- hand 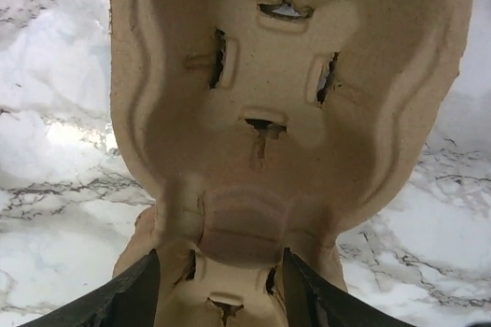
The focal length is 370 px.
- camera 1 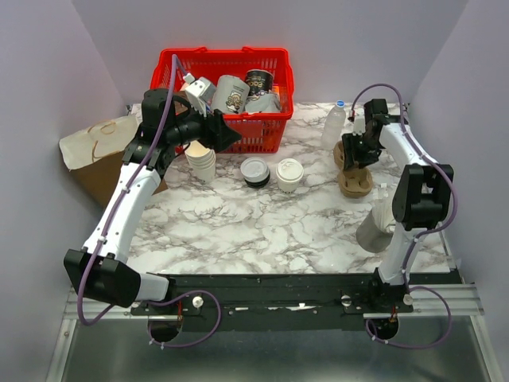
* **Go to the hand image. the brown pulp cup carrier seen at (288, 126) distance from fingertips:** 65 mm.
